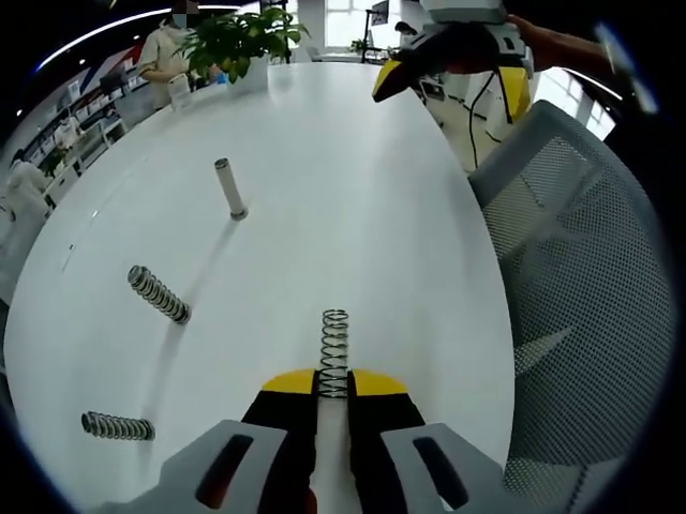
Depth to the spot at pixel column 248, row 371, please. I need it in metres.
0.120 metres

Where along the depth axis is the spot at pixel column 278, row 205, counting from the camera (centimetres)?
19.9 centimetres

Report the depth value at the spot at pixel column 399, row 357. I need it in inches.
5.0 inches

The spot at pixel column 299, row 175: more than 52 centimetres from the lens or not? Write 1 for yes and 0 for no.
0

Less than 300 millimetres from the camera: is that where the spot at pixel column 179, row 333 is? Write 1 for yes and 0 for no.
1

